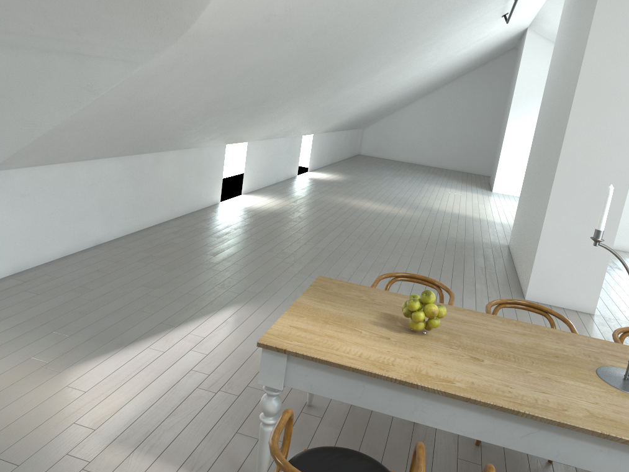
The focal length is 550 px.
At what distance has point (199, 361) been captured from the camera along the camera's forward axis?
12.2 feet

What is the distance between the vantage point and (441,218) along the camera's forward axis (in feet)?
32.2

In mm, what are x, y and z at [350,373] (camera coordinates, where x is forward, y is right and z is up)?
(2283, 148, -565)

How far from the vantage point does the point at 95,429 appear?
2883 mm

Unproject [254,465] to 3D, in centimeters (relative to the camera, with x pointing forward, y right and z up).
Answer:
(279, -30, -115)

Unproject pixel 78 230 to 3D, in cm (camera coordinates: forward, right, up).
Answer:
(538, -231, 6)

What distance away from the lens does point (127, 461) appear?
268 centimetres

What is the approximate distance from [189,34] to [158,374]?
2.18 meters

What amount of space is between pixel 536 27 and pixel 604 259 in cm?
911

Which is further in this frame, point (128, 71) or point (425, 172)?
point (425, 172)

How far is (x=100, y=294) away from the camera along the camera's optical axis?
178 inches

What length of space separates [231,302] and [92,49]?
2.27 meters

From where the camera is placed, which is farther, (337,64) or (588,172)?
(337,64)

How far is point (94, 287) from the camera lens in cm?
465

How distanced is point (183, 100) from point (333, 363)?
341 centimetres

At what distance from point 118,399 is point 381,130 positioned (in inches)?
659

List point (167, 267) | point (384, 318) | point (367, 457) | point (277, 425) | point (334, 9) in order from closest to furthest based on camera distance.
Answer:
point (277, 425) < point (367, 457) < point (384, 318) < point (334, 9) < point (167, 267)

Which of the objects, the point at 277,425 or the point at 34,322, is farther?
the point at 34,322

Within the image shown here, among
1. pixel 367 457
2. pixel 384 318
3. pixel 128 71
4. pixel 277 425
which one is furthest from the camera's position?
pixel 128 71

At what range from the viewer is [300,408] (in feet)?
10.9

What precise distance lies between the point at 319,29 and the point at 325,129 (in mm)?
8492

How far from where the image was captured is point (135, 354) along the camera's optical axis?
12.0 ft

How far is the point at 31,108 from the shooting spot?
3967 mm
